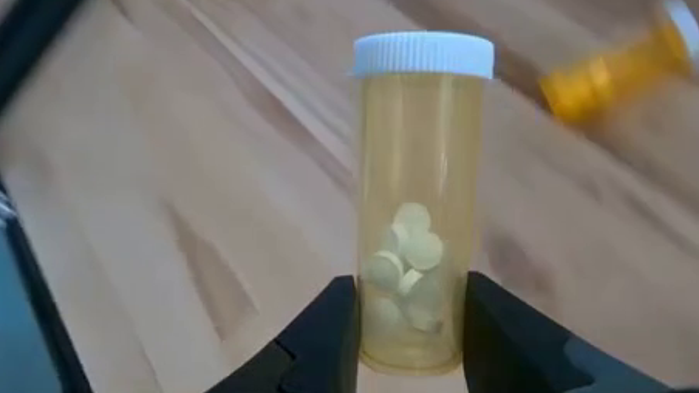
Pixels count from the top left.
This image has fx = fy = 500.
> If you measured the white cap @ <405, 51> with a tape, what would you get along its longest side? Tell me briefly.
close to 2.5cm
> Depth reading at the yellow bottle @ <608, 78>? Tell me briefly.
Around 22.3cm.
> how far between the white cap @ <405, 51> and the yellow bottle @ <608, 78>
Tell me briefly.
The distance is about 17.5cm.
